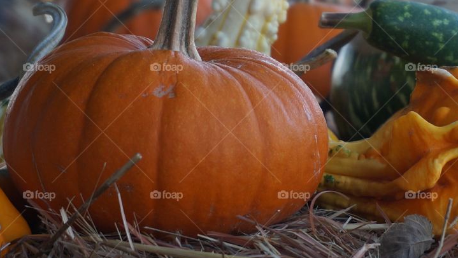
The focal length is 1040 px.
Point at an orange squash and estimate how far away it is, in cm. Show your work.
Location: (169, 124)
Edges: (8, 109), (327, 140)
Apparent span = sqrt((327 - 8)^2 + (140 - 109)^2) = 321 px
Actual span: about 16.8 cm
Depth = focal length * actual span / apparent span = 1040 * 16.8 / 321 = 54.4 cm
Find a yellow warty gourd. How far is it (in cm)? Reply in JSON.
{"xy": [439, 155], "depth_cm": 56.2}
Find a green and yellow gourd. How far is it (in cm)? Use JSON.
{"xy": [427, 43], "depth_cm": 64.5}
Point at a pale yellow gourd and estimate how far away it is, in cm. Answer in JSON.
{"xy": [250, 0], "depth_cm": 69.9}
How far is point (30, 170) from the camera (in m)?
0.556
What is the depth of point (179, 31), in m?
0.561
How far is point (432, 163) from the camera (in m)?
0.559
